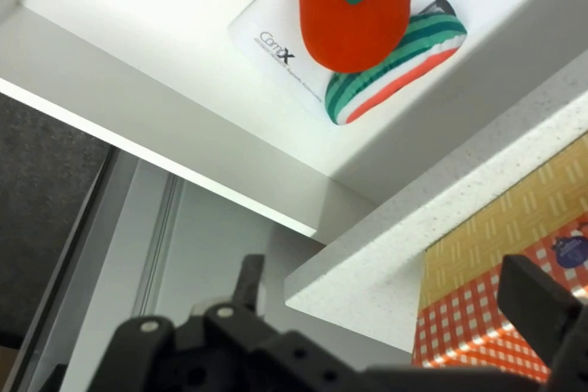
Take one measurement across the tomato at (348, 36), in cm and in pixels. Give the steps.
Physical size ≈ 7.5 cm
Endpoints: (302, 36), (402, 36)
Size in the image = 402 − 302 = 100 px
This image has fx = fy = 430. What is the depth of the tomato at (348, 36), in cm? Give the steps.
Distance = focal length × physical size / size in the image = 430 × 7.5 / 100 = 32.2 cm
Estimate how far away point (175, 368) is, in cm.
11.1
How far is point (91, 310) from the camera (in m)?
0.405
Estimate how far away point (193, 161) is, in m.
0.397
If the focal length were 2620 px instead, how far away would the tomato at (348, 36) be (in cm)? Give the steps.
Distance = focal length × physical size / size in the image = 2620 × 7.5 / 100 = 196.5 cm
